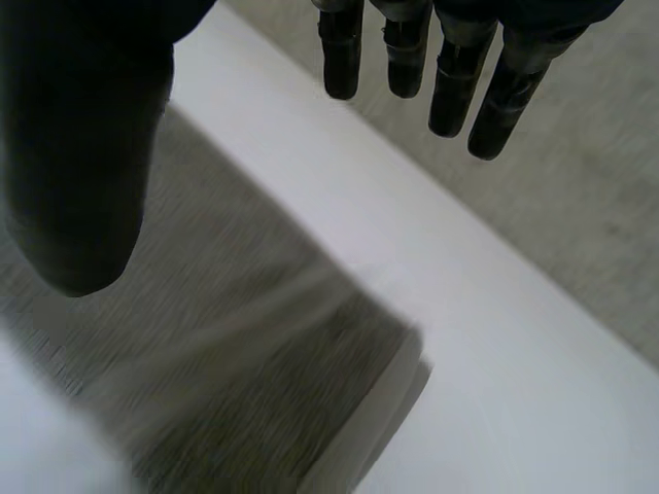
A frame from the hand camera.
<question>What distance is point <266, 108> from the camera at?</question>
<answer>roughly 55.6 cm</answer>
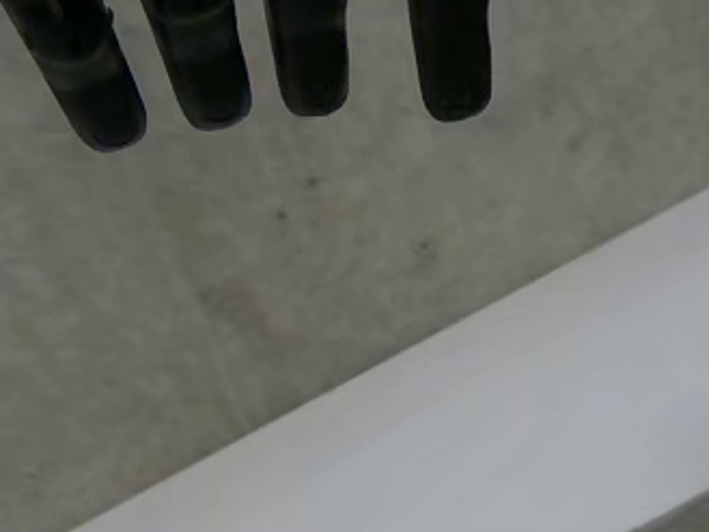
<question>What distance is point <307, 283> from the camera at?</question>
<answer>roughly 73.2 cm</answer>
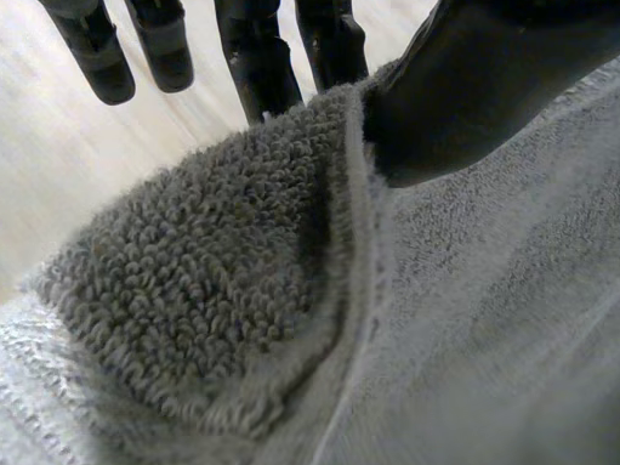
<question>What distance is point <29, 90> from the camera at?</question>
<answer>roughly 61.4 cm</answer>
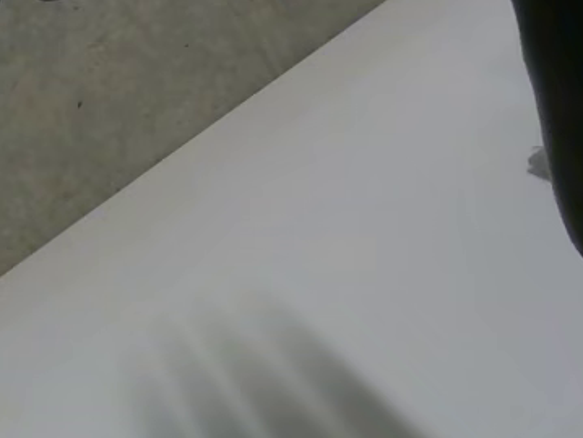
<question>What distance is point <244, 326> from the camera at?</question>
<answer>roughly 38.0 cm</answer>
